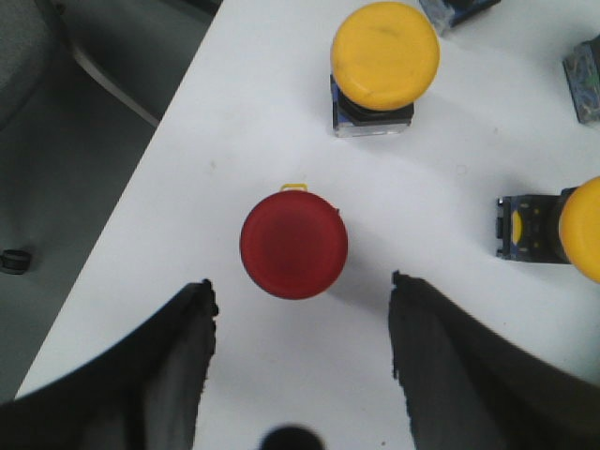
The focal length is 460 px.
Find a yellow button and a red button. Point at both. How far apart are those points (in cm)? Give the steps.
Yellow button: at (386, 47), depth ≈ 16.2 cm
Red button: at (294, 238), depth ≈ 15.9 cm
Gap across the image ≈ 7.4 cm
Depth gap = 16.2 − 15.9 = 0.3 cm
Total distance = √(gap across the image² + depth gap²) = √(7.4² + 0.3²) = 7.4 cm
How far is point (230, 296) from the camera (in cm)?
23.4
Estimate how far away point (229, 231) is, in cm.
23.6
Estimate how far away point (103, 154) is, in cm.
100.7
